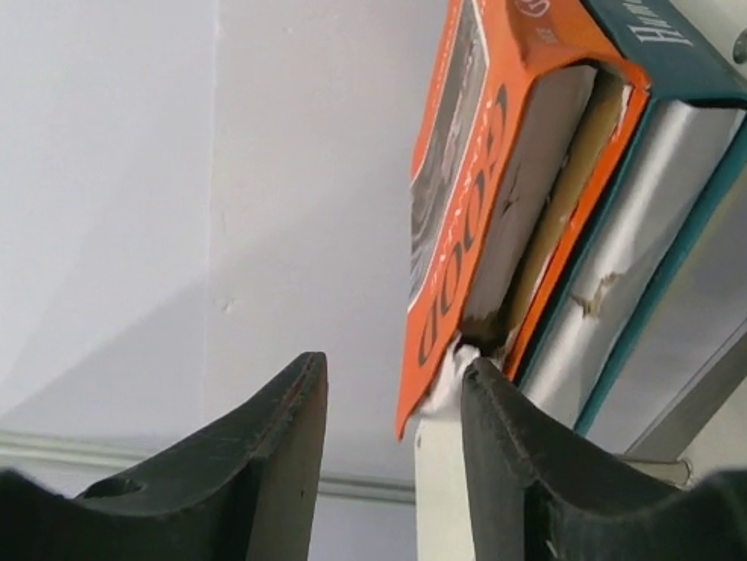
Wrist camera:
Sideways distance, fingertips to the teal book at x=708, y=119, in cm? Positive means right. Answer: +9.3
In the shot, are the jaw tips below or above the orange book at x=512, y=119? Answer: Below.
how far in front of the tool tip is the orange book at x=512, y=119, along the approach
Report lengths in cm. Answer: 8.9
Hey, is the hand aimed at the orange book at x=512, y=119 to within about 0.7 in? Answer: No.
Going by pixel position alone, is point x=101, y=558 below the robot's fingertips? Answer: Yes.
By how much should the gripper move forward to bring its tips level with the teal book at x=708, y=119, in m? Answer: 0.079
